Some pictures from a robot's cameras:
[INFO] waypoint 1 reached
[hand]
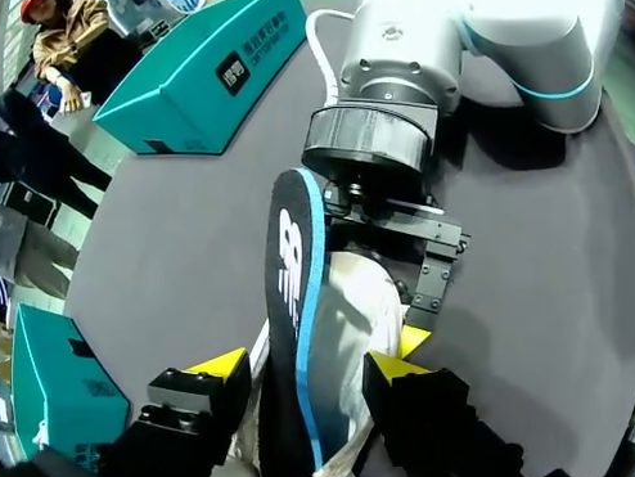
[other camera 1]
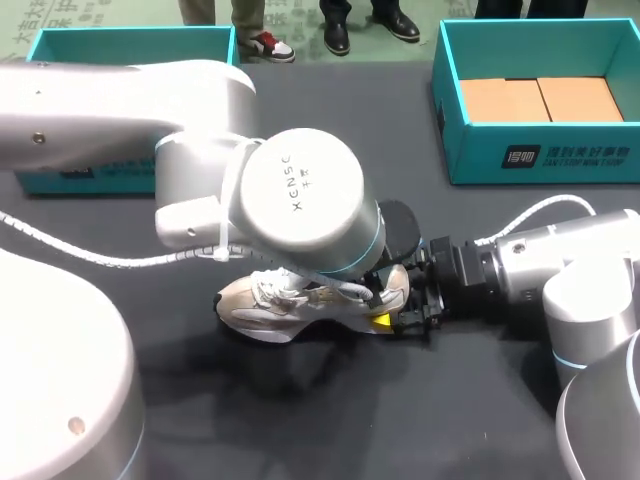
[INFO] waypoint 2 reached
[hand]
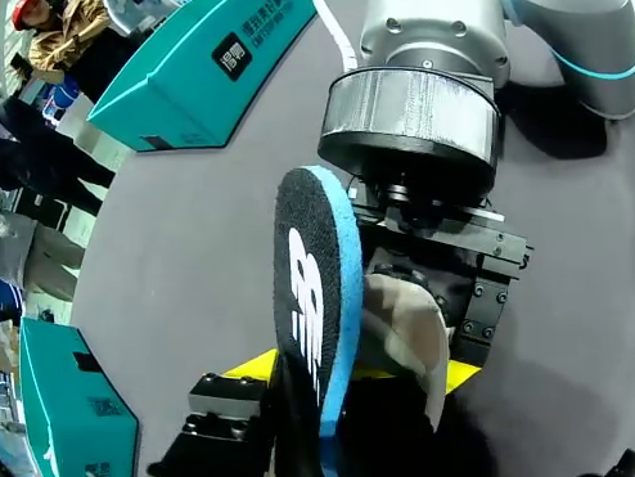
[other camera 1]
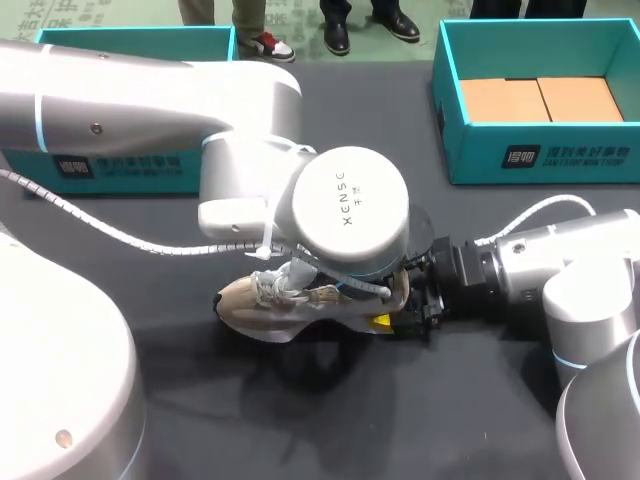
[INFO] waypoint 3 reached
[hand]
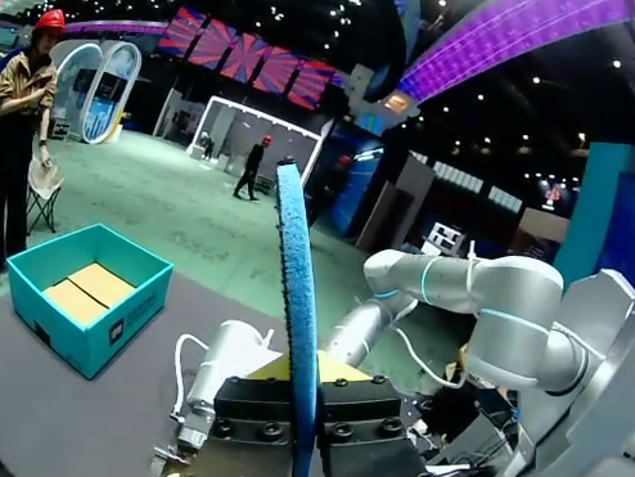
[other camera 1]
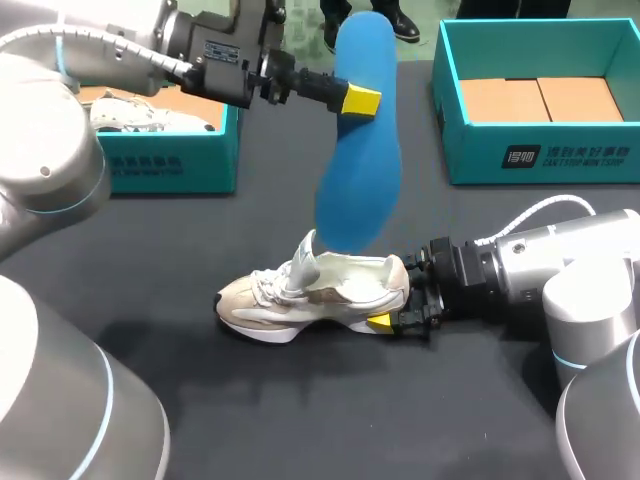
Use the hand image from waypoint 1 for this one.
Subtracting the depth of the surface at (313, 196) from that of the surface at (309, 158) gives 0.029m.
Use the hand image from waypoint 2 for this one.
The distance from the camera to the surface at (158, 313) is 0.285m.
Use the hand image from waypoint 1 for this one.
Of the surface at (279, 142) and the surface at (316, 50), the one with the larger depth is the surface at (279, 142).
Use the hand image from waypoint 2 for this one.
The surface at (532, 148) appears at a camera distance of 0.182m.
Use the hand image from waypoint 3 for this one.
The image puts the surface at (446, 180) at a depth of 5.733m.
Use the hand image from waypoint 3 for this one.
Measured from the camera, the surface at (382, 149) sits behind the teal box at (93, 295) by 5.610m.
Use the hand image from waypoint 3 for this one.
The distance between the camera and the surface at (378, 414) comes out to 0.073m.
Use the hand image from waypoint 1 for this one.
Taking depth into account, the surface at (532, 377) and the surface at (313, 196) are 0.236m apart.
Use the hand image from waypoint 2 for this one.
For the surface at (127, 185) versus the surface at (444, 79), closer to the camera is the surface at (444, 79).
